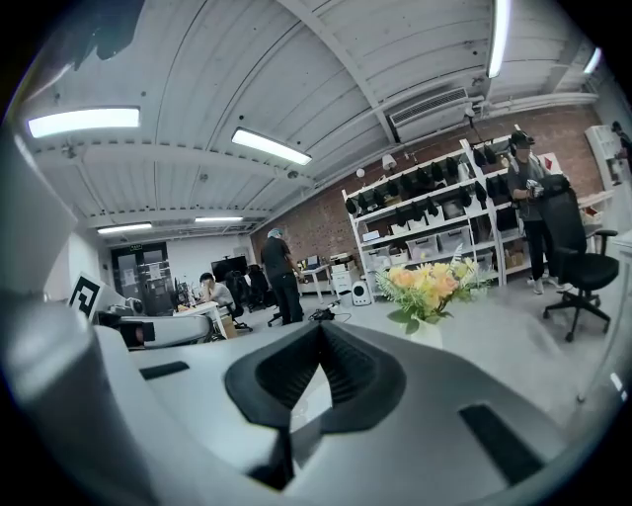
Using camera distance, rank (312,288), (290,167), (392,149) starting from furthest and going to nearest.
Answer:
(312,288) > (290,167) > (392,149)

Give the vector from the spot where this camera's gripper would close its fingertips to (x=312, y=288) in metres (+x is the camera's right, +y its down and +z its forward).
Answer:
(-0.210, 1.078, 3.903)

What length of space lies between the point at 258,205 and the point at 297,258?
6.441 feet

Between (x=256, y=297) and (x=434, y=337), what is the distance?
4279 mm

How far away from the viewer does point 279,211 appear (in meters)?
4.322

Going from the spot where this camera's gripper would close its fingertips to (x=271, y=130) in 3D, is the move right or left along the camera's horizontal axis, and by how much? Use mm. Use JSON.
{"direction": "left", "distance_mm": 697}

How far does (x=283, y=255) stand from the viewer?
214.2 cm

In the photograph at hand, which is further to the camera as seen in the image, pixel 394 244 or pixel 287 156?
pixel 394 244

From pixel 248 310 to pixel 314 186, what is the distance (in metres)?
3.822

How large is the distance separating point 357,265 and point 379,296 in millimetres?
846

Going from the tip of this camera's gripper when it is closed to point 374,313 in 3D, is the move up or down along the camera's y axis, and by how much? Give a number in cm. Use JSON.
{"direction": "down", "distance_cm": 91.7}

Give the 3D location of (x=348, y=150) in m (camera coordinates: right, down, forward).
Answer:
(0.565, -1.973, 2.670)

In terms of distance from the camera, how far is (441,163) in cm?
150.9

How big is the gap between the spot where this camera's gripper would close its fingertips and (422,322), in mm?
258

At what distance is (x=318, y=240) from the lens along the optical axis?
147.63 inches

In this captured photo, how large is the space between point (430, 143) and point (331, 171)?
7.063 ft

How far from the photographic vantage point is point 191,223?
3282 mm

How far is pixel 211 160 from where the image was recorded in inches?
66.06

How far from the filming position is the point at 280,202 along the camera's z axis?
14.257ft

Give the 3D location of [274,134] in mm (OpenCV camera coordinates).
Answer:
(-687, -1669, 1824)

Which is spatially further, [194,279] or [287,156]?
[194,279]

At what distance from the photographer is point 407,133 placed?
1920 millimetres

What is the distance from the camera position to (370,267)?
2281mm

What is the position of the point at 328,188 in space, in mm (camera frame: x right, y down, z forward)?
(191, -1415, 3379)

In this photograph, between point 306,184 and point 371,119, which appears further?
point 306,184

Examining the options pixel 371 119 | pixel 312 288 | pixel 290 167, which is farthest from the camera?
pixel 312 288

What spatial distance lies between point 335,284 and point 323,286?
913mm
